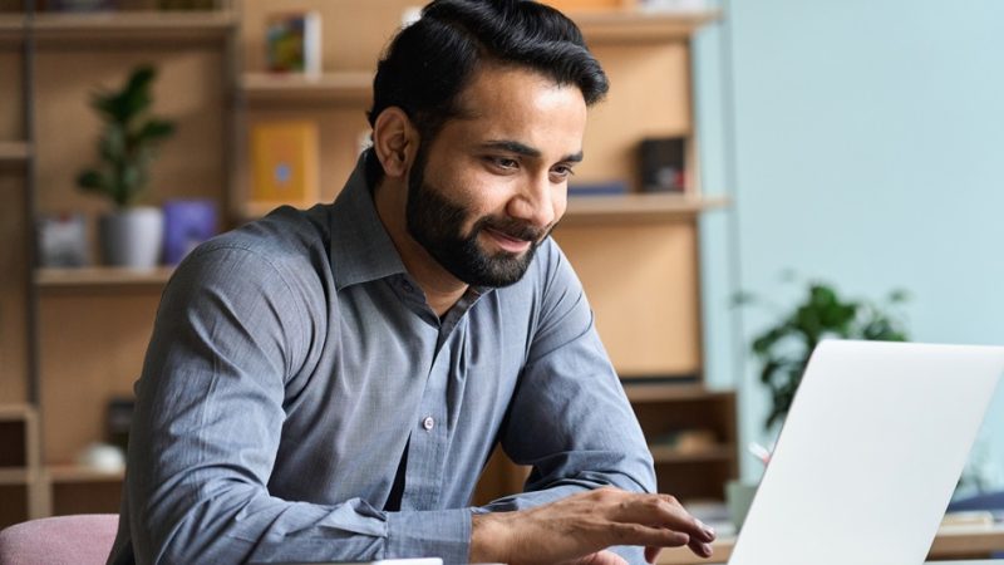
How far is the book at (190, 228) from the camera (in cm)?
441.0
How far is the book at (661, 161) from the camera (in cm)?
454.3
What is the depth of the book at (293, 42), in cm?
442.6
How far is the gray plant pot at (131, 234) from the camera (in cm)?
437.1
